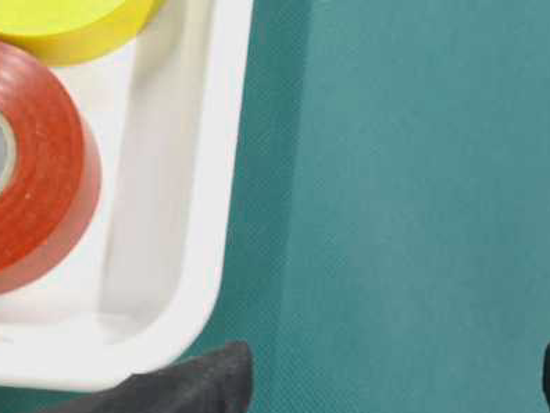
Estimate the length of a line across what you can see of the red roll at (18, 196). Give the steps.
True size ≈ 6.9 cm
Edge pixels: (18, 49), (18, 287)
Size in pixels = 287 - 49 = 238 px
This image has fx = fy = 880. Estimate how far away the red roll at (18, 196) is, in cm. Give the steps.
Depth = focal length · true size / size in pixels = 880 · 6.9 / 238 = 25.5 cm
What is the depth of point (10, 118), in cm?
25.3
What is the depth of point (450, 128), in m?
0.28
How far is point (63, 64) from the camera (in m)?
0.28
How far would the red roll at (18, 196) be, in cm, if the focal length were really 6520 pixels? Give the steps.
Depth = focal length · true size / size in pixels = 6520 · 6.9 / 238 = 189.0 cm
